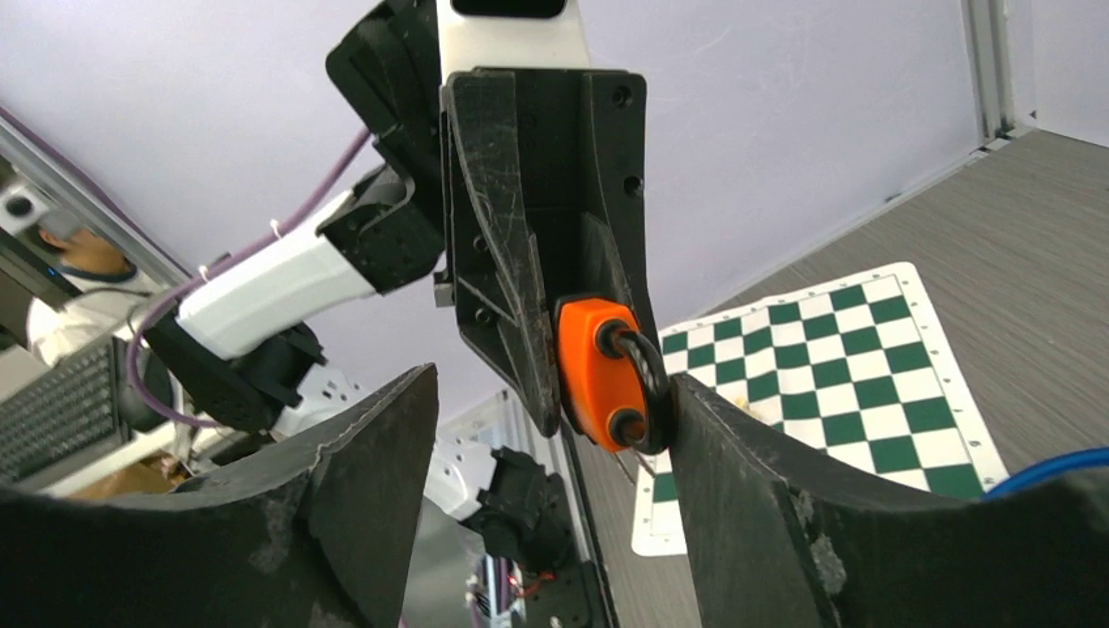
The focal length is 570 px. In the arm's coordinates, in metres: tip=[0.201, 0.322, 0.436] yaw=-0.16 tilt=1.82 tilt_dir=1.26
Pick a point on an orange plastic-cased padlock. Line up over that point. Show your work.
Orange plastic-cased padlock: pixel (598, 376)
Where the gripper would land: (584, 432)
Error right in the image ≈ 0.010 m
Error up in the image ≈ 0.008 m
Image right, in the arm's axes = (cos(yaw), sin(yaw)) = (cos(-0.16), sin(-0.16)) = (0.987, -0.159)
Image up, in the arm's axes = (-sin(yaw), cos(yaw)) = (0.159, 0.987)
Move = error right × image right + error up × image up = 0.010 × (0.987, -0.159) + 0.008 × (0.159, 0.987) = (0.011, 0.006) m
Goal = tip + move = (0.201, 0.322) + (0.011, 0.006) = (0.212, 0.328) m
Distance to move = √(0.011² + 0.006²) = 0.013 m
Already lined up (within 0.02 m)? 0.013 < 0.02, so yes
